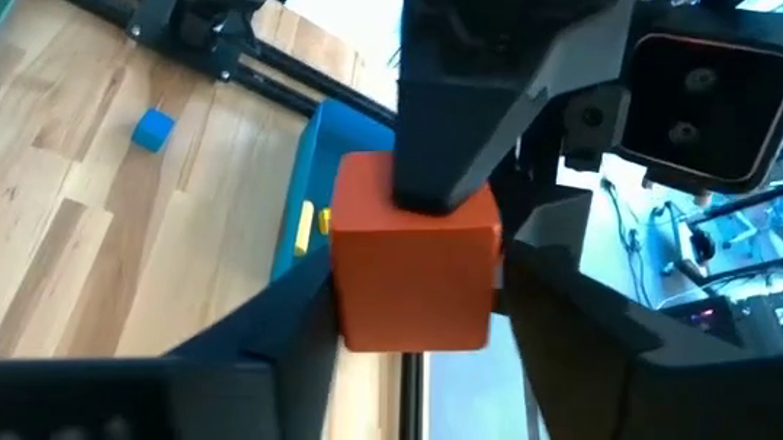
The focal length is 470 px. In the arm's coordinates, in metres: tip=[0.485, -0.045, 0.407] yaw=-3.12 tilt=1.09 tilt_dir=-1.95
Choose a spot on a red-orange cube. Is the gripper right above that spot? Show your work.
Red-orange cube: at (414, 260)
Going straight down, the gripper lands at: (99, 425)
Offset right in the picture ≈ -0.016 m (measured in the arm's xy plane; from this camera angle, the point appears right of the landing spot)
Offset up in the picture ≈ -0.010 m (measured in the arm's xy plane; from this camera angle, the point appears above the landing spot)
Picture right, in the arm's axes = (cos(yaw), sin(yaw)) = (cos(-3.12), sin(-3.12)) = (-1.000, -0.022)
Picture up, in the arm's axes = (-sin(yaw), cos(yaw)) = (0.022, -1.000)
Move = offset right × picture right + offset up × picture up = -0.016 × (-1.000, -0.022) + (-0.010) × (0.022, -1.000) = (0.016, 0.010) m
Goal = tip + move = (0.485, -0.045) + (0.016, 0.010) = (0.501, -0.035) m
Distance to move = √(0.016² + 0.010²) = 0.019 m
Lined up (within 0.02 m)? 0.019 < 0.02, so yes
